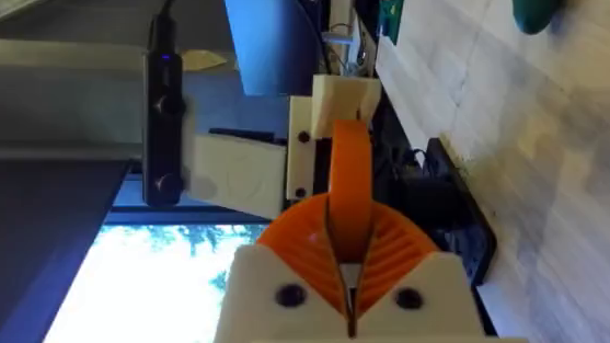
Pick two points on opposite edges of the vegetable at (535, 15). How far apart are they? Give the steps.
Real size: about 2.9 cm
Opposite edges: (514, 15), (556, 15)
Size in the image = 556 - 514 = 42 px
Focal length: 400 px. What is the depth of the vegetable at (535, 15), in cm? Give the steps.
Depth = focal length * real size / size in the image = 400 * 2.9 / 42 = 27.6 cm
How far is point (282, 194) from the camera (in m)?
0.30
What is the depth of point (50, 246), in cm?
275.5
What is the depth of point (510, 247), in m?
0.36
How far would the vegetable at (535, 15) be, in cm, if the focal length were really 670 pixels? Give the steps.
Depth = focal length * real size / size in the image = 670 * 2.9 / 42 = 46.3 cm
